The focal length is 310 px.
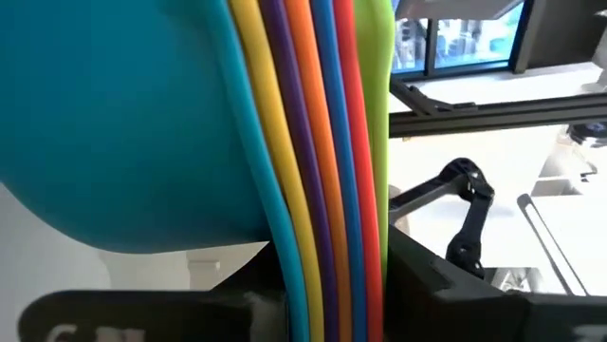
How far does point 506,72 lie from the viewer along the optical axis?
3.036 meters

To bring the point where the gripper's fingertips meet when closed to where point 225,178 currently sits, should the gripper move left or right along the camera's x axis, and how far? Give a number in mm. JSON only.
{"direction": "left", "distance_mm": 29}

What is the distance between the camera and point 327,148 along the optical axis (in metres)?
0.066

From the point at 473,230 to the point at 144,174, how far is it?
640 mm

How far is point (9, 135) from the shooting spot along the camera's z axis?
71mm

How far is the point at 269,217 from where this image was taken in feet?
0.224

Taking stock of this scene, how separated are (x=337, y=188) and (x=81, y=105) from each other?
0.199ft

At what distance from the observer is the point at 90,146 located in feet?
0.234

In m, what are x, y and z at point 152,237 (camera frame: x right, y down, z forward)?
(-0.042, 0.017, 0.083)

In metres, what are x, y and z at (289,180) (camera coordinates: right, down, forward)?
(-0.004, 0.001, 0.066)

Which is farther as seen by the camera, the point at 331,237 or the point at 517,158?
the point at 517,158

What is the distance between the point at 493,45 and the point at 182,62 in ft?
12.255

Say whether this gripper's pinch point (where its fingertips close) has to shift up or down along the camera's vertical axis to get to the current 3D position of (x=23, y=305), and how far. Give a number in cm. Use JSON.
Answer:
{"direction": "down", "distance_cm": 2.7}

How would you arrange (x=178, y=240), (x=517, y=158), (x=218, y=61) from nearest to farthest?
(x=218, y=61), (x=178, y=240), (x=517, y=158)

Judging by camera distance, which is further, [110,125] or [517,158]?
[517,158]

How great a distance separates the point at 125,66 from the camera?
6.6 centimetres

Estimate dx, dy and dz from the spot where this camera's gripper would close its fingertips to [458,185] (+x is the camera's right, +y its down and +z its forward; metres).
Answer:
(0.339, 0.007, 0.592)

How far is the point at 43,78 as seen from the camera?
0.068m

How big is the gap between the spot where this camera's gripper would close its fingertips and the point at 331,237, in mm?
40

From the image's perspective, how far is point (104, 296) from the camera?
36mm

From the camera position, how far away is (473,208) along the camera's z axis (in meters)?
0.638

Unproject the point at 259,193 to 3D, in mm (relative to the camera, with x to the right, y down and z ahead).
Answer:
(-10, 4, 68)

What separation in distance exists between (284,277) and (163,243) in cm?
4.1

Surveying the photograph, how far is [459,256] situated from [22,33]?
61.5cm

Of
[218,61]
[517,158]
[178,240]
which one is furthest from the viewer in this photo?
[517,158]

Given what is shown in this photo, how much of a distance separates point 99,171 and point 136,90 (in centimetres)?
2.3
